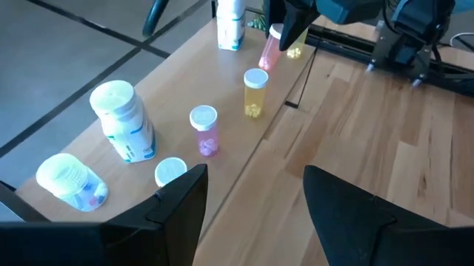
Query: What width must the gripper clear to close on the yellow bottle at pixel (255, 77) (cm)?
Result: 2.4cm
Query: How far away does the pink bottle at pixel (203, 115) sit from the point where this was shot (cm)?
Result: 23.4cm
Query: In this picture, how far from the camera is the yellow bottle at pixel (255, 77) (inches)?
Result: 10.5in
